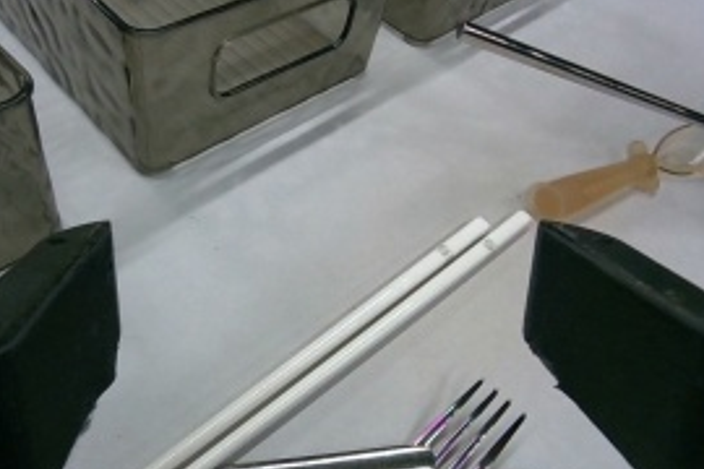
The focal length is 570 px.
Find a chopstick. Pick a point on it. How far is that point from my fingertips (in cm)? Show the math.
Where the fingertips would meet: at (326, 251), depth ≈ 11.4 cm
Chopstick: at (439, 272), depth ≈ 24.3 cm
Forward = object depth - fingertip depth = 24.3 - 11.4 = 12.9 cm
Right of the fingertips ≈ 5.9 cm
Down from the fingertips ≈ 1.7 cm
Straight-line distance = √(forward² + right² + down²) = √(12.9² + 5.9² + 1.7²) = 14.3 cm
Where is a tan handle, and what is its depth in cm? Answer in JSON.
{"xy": [561, 199], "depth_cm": 27.0}
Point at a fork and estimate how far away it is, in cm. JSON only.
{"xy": [460, 467], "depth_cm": 19.2}
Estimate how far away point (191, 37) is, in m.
0.210
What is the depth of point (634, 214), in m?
0.280
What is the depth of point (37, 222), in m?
0.213
